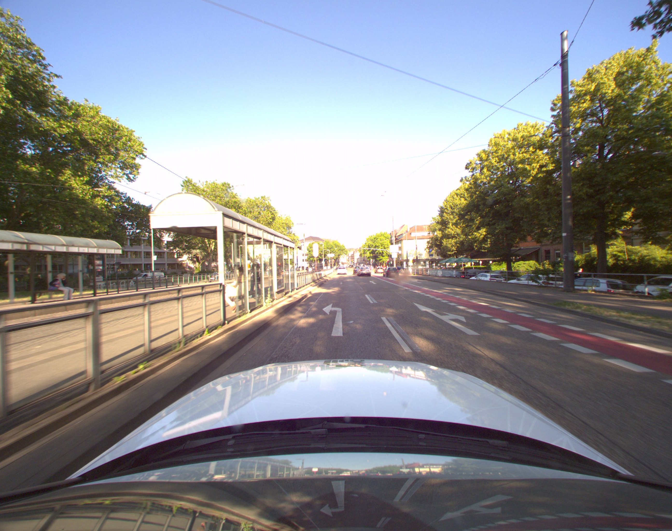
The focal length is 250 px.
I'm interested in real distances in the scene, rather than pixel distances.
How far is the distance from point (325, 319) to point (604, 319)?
7.44 m

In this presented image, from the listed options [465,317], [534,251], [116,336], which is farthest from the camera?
[534,251]

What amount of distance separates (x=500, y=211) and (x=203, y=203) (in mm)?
31858

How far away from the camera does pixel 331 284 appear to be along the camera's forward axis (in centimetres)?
2192

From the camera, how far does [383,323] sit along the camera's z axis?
6.64 m

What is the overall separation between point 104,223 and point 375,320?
27.8 metres

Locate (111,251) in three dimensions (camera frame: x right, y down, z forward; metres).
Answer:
(-12.39, -0.69, 13.60)

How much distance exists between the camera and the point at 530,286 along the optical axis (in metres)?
15.4

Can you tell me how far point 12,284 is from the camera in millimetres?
10753

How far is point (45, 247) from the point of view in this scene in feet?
34.8

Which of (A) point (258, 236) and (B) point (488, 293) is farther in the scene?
(B) point (488, 293)

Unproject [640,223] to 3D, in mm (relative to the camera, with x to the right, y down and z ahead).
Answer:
(22976, -3069, 19277)

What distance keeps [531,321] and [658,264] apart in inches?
994

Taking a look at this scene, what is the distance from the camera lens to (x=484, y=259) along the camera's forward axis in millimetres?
51564

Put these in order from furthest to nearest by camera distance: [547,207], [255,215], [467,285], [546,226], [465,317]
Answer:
[255,215] → [546,226] → [547,207] → [467,285] → [465,317]

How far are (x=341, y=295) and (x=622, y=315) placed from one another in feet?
32.8

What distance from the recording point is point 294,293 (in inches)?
502

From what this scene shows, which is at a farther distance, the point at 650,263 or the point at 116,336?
the point at 650,263

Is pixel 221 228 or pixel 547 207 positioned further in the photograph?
pixel 547 207

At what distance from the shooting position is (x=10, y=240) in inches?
376

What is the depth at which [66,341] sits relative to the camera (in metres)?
4.47

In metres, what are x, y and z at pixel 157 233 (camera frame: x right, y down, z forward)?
(-24.93, -4.04, 34.15)

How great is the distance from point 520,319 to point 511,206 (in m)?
26.0
